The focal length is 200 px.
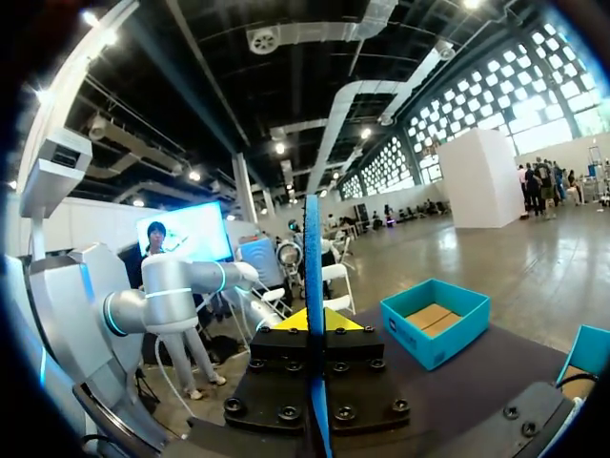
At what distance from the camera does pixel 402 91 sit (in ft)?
14.993

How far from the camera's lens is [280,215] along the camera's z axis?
282.13 inches

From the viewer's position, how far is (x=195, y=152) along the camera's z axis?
4.905 meters

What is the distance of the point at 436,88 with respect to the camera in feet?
15.342

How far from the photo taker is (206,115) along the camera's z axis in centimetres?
375.5

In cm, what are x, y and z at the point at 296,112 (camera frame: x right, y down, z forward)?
(-65.2, -371.7, 527.0)

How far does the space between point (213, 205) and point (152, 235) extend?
76.3 centimetres

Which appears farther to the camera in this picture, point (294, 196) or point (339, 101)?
point (294, 196)

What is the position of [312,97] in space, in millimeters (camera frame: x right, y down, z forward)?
(-179, -3923, 4803)

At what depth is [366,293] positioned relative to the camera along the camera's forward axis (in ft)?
9.942

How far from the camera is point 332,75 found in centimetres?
404.2

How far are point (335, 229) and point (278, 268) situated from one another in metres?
4.095

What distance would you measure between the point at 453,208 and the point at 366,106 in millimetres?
4303

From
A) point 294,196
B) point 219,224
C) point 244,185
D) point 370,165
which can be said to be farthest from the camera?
point 370,165

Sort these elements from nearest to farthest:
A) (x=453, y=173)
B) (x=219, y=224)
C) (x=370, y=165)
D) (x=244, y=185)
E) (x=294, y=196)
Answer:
(x=219, y=224), (x=453, y=173), (x=244, y=185), (x=294, y=196), (x=370, y=165)

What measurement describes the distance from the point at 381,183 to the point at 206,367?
317.56 inches

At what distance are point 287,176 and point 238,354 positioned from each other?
251.72 inches

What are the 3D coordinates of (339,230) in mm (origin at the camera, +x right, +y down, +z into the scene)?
(742, -147, 6940)

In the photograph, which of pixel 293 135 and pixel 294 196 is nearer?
pixel 293 135

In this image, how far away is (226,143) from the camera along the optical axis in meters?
5.034

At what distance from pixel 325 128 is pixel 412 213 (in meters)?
4.510

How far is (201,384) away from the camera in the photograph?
142.2cm

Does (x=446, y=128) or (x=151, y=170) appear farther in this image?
(x=446, y=128)
